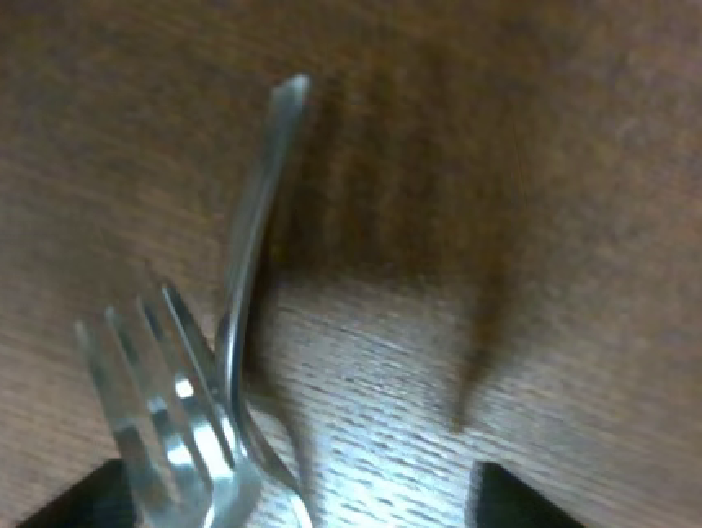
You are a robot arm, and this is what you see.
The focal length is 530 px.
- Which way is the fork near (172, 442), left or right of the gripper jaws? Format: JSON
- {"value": "left"}
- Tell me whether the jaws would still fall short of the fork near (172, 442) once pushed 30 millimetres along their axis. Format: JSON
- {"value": false}
